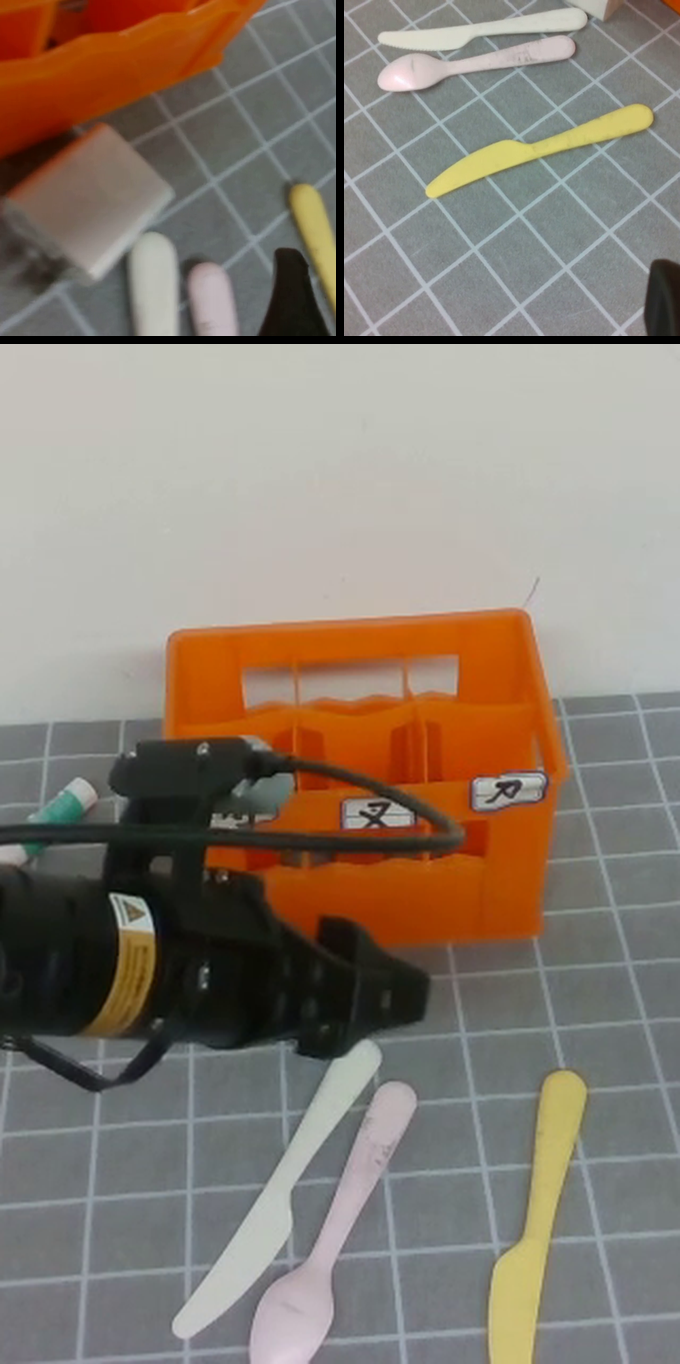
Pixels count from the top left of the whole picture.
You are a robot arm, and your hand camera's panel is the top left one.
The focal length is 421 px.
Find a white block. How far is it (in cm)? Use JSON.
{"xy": [87, 199], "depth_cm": 16.7}
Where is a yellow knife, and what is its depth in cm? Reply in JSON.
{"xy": [321, 239], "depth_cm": 27.8}
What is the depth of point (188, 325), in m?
0.225
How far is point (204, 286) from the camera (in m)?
0.229
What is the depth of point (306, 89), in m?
0.331
